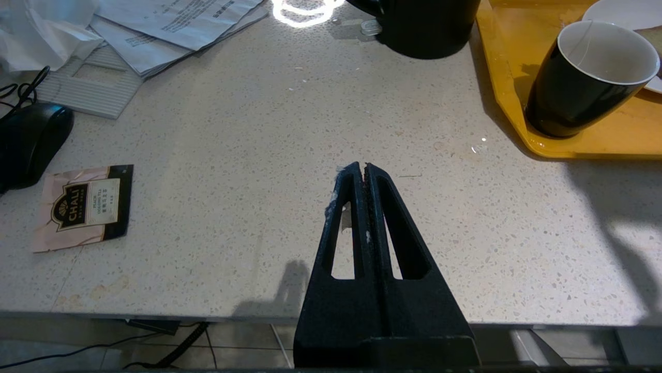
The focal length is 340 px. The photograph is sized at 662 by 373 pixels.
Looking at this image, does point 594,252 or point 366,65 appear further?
point 366,65

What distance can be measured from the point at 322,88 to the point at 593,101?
0.948 ft

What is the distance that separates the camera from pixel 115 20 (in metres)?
0.485

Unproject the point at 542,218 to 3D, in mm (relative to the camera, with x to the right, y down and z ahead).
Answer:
(215, 30, 345)

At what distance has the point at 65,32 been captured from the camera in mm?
449

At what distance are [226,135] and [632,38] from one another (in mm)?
435

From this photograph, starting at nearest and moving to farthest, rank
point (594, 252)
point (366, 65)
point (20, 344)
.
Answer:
point (594, 252), point (366, 65), point (20, 344)

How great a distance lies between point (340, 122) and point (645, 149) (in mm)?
349

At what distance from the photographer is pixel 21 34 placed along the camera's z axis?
1.455 ft

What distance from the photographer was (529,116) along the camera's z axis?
39.2 centimetres

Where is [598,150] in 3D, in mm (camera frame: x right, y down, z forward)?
(291, -43, 368)

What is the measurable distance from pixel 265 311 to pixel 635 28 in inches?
23.94

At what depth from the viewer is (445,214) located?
34.7 cm

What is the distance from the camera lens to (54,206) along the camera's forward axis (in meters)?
0.351

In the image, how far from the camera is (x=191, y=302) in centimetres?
30.6

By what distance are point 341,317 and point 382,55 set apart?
0.445m

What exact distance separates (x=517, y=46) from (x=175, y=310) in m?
0.530

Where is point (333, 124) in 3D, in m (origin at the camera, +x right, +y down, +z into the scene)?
(0.000, -0.078, 0.404)

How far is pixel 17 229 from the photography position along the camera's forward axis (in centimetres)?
34.1

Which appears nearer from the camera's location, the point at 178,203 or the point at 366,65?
the point at 178,203

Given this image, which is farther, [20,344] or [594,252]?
[20,344]

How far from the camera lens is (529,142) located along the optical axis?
1.223 feet

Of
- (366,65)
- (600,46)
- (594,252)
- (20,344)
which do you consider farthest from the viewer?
(20,344)
